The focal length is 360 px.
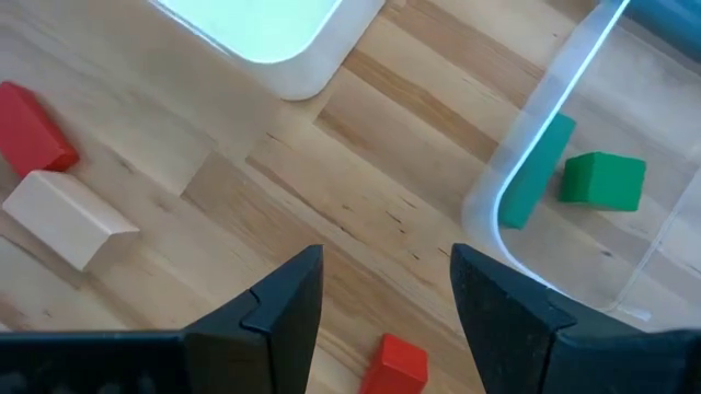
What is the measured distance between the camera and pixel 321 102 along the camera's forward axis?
0.242 metres

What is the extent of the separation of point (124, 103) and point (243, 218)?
0.115m

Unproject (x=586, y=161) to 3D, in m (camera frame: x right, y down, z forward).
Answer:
(0.136, -0.022, 0.210)

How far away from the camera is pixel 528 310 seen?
0.218 ft

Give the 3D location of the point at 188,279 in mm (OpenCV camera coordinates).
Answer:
(-112, 54, 235)

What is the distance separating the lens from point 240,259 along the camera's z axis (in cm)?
23.6

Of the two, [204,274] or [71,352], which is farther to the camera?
[204,274]

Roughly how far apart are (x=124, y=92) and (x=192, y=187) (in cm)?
8.2

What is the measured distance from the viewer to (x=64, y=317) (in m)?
0.232

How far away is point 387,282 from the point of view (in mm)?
237

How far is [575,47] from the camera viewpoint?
209 mm

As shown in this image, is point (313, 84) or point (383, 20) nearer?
point (313, 84)

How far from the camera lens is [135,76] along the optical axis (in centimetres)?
24.2

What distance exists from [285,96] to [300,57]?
0.238 ft

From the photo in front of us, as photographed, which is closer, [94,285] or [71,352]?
[71,352]

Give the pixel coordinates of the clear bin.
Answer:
[570,208]

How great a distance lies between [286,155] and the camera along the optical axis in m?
0.240

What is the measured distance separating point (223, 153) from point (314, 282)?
0.177 meters
